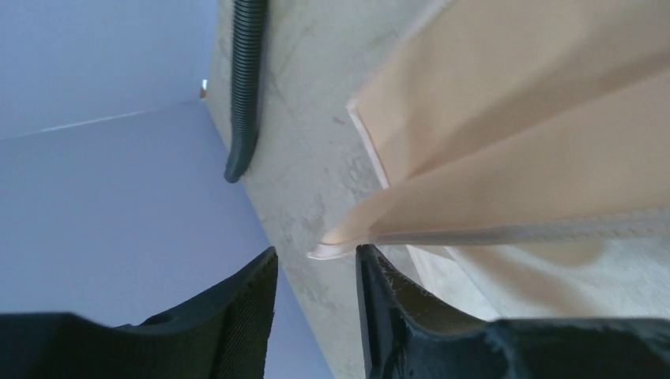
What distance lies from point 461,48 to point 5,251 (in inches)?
20.94

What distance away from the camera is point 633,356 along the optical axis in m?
0.032

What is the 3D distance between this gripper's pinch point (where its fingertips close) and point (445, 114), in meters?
0.086

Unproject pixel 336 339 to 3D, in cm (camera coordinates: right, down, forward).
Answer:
(-0.4, 17.1, 39.5)

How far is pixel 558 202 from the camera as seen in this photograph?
104 millimetres

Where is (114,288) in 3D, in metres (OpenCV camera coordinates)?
(-0.288, 0.123, 0.430)

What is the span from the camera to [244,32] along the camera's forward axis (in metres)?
0.263

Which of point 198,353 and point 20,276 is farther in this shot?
point 20,276

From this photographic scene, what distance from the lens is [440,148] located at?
0.561ft

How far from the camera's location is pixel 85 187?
45.0 cm

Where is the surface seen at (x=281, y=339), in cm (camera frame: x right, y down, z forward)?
(-8.4, 21.0, 48.4)

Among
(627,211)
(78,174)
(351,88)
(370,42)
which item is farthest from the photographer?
(78,174)

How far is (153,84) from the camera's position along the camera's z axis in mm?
462

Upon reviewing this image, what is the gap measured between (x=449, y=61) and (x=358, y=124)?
0.259 ft

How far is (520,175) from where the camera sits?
4.53 inches

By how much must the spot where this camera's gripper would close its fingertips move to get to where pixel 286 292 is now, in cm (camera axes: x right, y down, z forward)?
(-7.0, 12.0, 34.4)

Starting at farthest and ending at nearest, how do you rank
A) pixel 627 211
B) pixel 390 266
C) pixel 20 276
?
pixel 20 276
pixel 390 266
pixel 627 211

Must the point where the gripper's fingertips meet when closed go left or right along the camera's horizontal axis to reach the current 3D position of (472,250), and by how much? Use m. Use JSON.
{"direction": "right", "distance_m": 0.076}

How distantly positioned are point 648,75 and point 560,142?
0.092 ft

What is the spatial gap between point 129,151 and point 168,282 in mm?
197

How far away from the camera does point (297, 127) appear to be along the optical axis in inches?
11.34

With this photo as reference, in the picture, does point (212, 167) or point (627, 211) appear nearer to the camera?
point (627, 211)

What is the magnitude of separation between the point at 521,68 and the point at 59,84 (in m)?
0.479

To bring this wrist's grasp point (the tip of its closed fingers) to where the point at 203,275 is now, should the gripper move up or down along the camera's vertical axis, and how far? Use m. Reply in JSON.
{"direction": "down", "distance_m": 0.090}

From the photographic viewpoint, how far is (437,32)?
0.491 feet

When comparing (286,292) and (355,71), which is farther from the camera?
(286,292)
